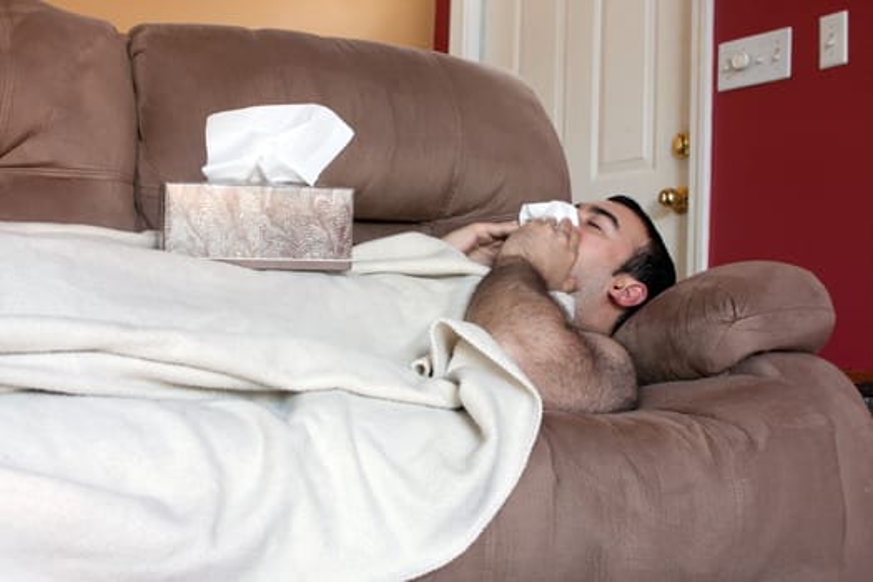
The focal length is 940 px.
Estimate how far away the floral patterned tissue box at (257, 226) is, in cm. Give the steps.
Edge pixels: (162, 223), (353, 229)
True span ≈ 25.7 cm
Span in the image = √((353 − 162)² + (229 − 223)²) = 191 px
Distance from the camera = focal length × true span / span in the image = 940 × 25.7 / 191 = 126.5 cm
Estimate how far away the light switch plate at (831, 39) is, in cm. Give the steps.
Edge pixels: (833, 12), (833, 67)
True span ≈ 11.6 cm
Span in the image = 67 − 12 = 55 px
Distance from the camera = focal length × true span / span in the image = 940 × 11.6 / 55 = 198.3 cm
